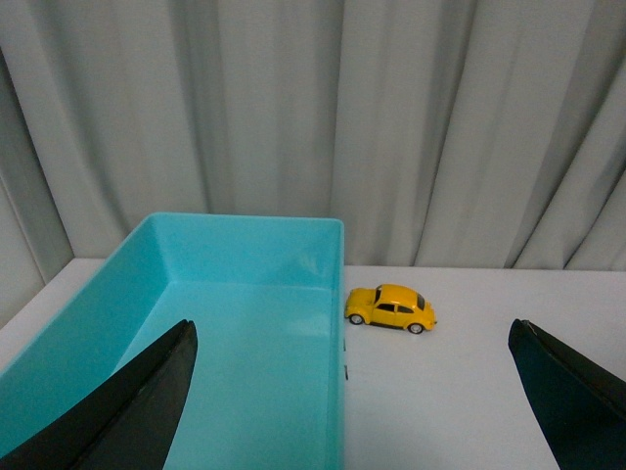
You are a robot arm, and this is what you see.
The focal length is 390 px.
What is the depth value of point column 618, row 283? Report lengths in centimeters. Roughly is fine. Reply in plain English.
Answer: I'd say 55cm.
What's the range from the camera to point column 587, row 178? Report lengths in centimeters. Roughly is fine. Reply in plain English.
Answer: About 47cm from the camera.
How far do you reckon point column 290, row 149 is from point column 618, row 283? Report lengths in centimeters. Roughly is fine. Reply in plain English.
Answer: It's about 50cm.
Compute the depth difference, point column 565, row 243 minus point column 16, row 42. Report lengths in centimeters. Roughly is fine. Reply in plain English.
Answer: 13cm behind.
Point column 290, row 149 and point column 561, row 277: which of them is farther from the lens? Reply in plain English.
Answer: Point column 561, row 277, by depth.
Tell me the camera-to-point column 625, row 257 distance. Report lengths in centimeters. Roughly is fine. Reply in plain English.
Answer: 56cm.
